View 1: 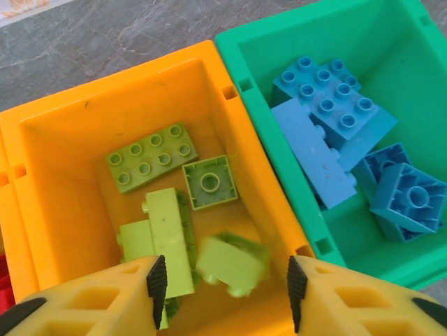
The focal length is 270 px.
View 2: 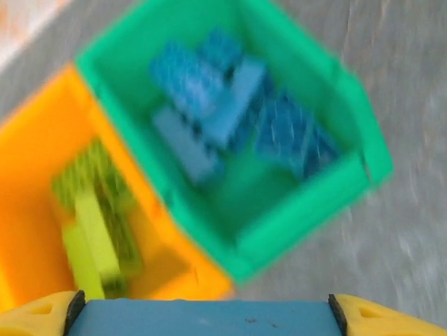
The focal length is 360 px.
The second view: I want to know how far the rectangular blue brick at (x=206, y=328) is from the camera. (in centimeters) 7.0 cm
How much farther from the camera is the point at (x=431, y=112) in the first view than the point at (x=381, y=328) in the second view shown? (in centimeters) 10.0 cm
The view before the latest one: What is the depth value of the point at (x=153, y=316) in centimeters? 7.9 cm
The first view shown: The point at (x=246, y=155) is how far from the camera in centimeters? 13.9 cm
